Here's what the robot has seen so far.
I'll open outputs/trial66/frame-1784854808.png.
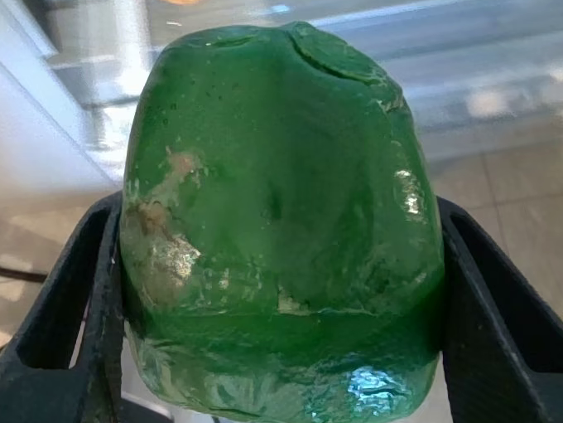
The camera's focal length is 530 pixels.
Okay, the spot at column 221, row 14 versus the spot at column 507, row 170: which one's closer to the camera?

The spot at column 221, row 14 is closer.

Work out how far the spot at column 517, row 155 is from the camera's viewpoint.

1.3 m or so.

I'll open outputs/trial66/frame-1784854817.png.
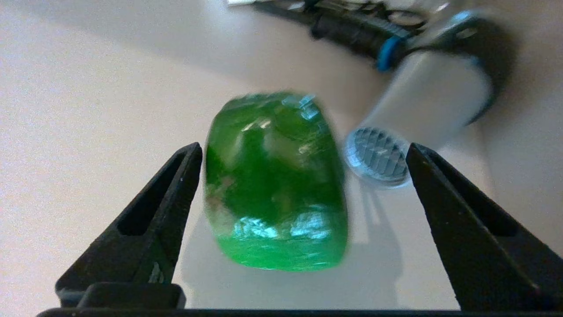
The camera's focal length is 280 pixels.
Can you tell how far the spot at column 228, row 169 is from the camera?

0.1 m.

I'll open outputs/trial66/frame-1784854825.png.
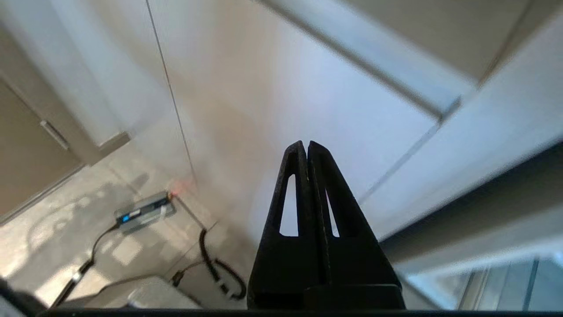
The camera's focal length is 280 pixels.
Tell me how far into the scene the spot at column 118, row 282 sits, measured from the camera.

Somewhere near 1.2 m.

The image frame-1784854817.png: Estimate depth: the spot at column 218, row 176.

Roughly 0.1 m from the viewpoint.

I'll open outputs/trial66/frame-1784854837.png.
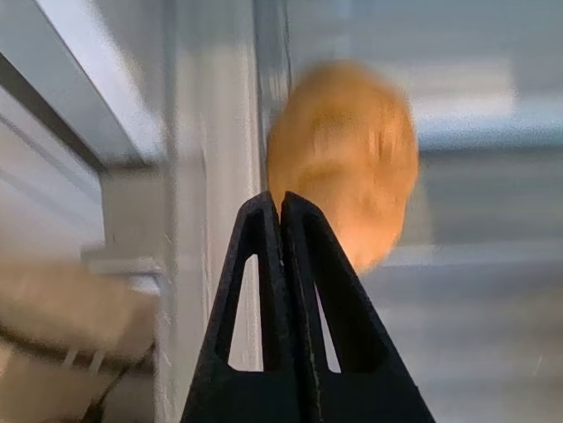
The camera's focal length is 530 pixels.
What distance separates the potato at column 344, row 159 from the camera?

That's 0.2 m.

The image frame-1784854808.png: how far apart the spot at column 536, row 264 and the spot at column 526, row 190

~0.2 m

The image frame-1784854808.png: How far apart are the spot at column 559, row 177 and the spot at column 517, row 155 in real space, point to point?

It's about 0.1 m.

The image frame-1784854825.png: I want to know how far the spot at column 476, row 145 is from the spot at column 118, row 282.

Around 1.3 m.

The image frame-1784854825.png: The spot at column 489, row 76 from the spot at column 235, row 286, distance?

roughly 1.1 m

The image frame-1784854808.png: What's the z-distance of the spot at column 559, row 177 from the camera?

1.3 m.

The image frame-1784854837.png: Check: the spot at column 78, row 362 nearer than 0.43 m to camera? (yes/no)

No.

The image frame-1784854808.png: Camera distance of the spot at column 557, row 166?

That's 1.3 m.

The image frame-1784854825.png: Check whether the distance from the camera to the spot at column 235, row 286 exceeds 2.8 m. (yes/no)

No.

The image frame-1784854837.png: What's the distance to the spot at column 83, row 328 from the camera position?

Close to 1.0 m.

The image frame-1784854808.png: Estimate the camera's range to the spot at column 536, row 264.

About 1.3 m.

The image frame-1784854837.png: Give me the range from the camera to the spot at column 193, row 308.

0.2 m, roughly.

